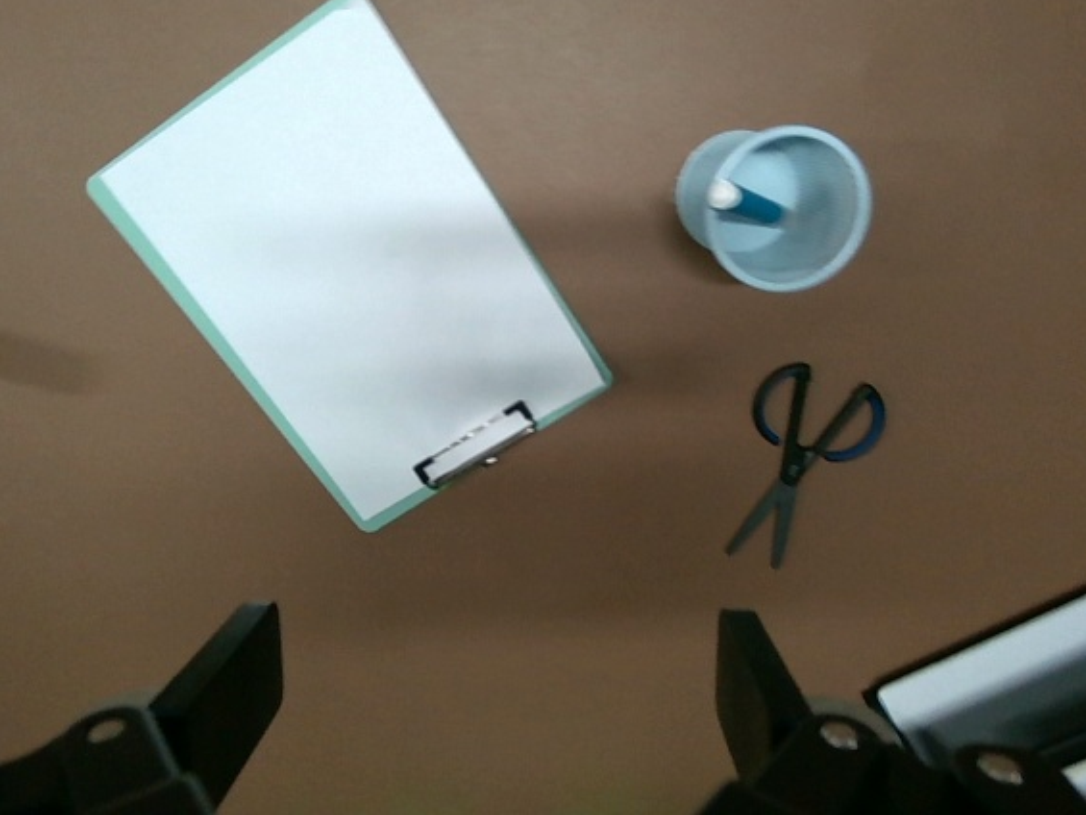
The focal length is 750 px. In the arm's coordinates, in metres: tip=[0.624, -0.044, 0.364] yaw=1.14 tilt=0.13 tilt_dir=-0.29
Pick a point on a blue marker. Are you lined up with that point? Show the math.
Blue marker: at (750, 202)
Spot straight below the gripper: (523, 314)
Offset right in the image ~ 0.130 m
Offset up in the image ~ 0.079 m
Image right, in the arm's axes = (cos(yaw), sin(yaw)) = (cos(1.14), sin(1.14)) = (0.418, 0.909)
Image up, in the arm's axes = (-sin(yaw), cos(yaw)) = (-0.909, 0.418)
Move = offset right * image right + offset up * image up = 0.130 * (0.418, 0.909) + 0.079 * (-0.909, 0.418) = (-0.017, 0.151) m
Goal = tip + move = (0.624, -0.044) + (-0.017, 0.151) = (0.607, 0.107) m
Length of the move = sqrt((-0.017)**2 + 0.151**2) = 0.152 m
Lined up (within 0.02 m)? 0.152 >= 0.02, so no
